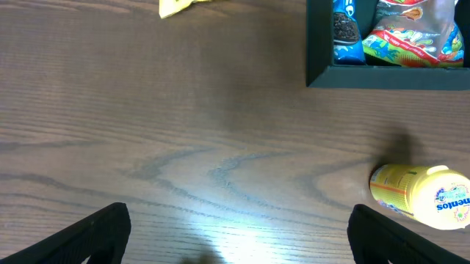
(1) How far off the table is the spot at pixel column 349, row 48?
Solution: 5.6 cm
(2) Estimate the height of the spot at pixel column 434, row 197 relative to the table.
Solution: 9.3 cm
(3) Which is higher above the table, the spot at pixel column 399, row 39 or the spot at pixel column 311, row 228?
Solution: the spot at pixel column 399, row 39
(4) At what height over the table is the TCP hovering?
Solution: 21.2 cm
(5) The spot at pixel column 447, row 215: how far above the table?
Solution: 9.3 cm
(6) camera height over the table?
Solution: 31.0 cm
